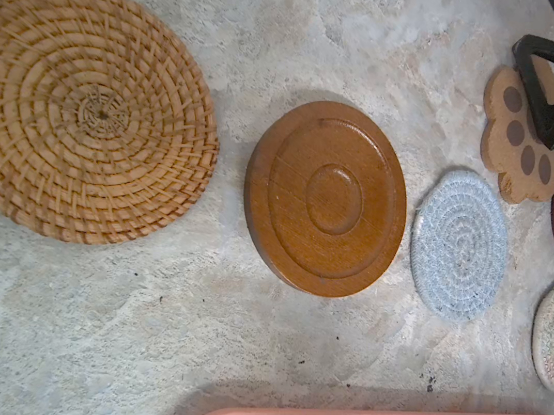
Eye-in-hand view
What is the distance between the camera and the paw coaster seen at column 508, row 137?
The camera is 28.6 centimetres from the paw coaster seen at column 508, row 137.

Point column 529, row 37 from the paw coaster seen at column 508, row 137, distance?
Straight line: 8.0 centimetres.

For point column 82, row 202 and point column 490, row 264, whose distance to the camera is larger?
Point column 490, row 264 is deeper.

Please determine how far apart point column 326, row 360 and point column 422, row 87 are.
About 19.5 centimetres, straight-line.

Tell me the distance from the viewpoint to point column 326, row 360.
Close to 21.0 centimetres.

At what distance from the camera does point column 114, row 380 appear?
Approximately 16.7 centimetres.

